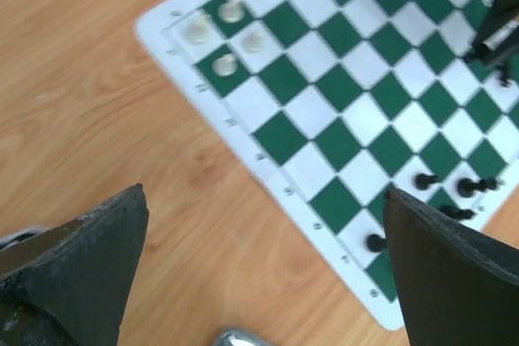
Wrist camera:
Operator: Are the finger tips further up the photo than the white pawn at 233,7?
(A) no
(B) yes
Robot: A
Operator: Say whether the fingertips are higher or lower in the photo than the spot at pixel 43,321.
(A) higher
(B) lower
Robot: A
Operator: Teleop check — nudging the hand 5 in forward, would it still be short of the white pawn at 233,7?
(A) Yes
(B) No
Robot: A
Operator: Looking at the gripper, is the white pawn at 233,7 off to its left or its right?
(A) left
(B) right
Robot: A
